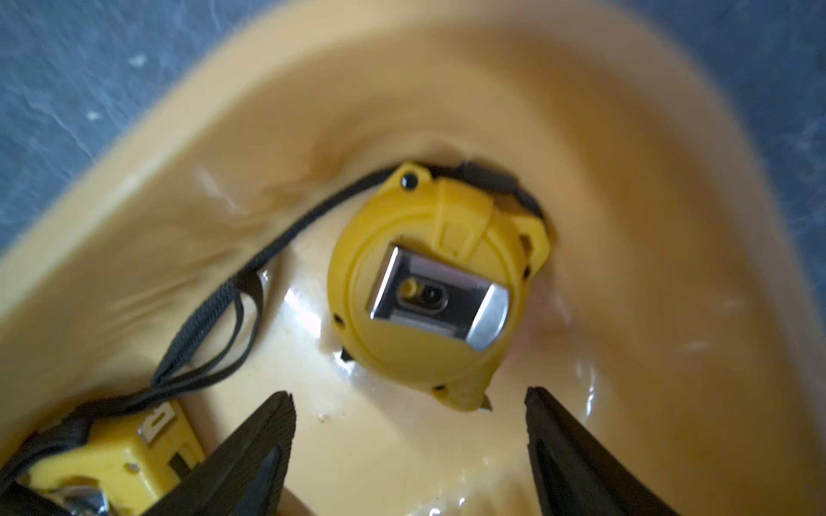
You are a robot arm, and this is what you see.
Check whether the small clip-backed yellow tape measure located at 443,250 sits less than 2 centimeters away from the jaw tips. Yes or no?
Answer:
no
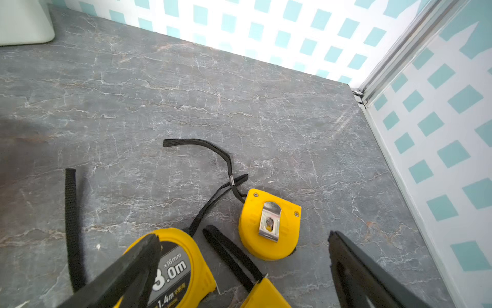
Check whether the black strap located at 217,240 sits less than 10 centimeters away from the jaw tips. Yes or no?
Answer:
yes
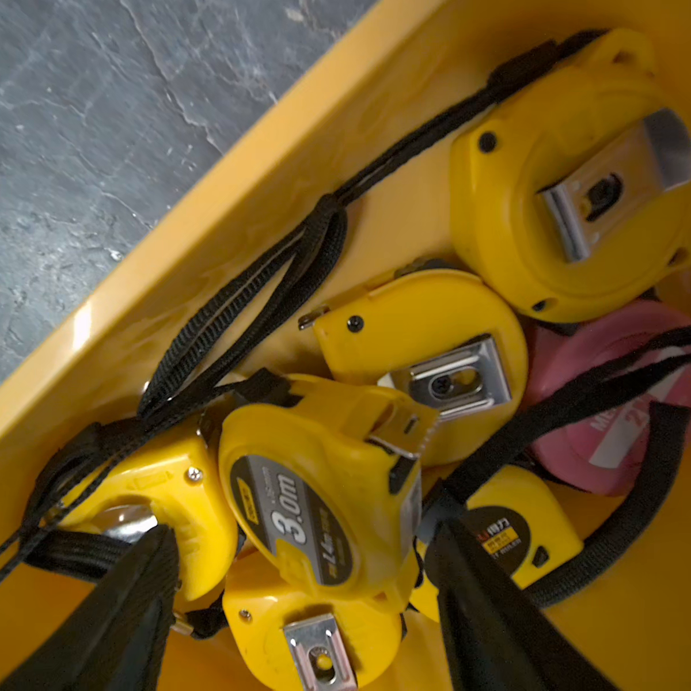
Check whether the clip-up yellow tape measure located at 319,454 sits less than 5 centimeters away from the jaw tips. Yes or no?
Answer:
yes
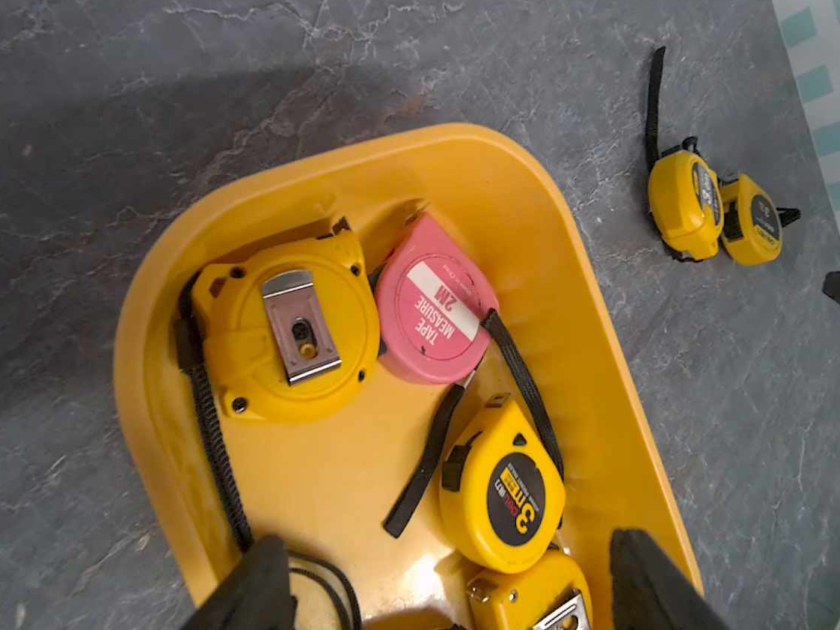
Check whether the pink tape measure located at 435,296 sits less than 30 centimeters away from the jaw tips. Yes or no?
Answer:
yes
